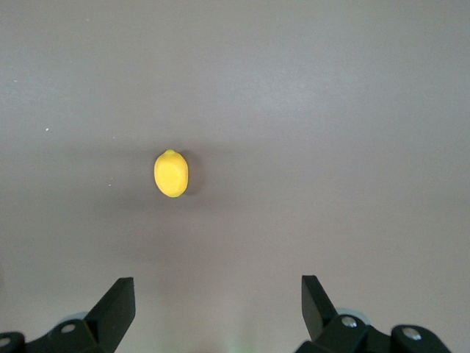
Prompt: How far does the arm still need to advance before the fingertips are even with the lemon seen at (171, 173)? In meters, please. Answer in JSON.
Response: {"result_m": 0.363}

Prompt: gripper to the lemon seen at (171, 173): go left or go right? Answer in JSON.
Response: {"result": "left"}

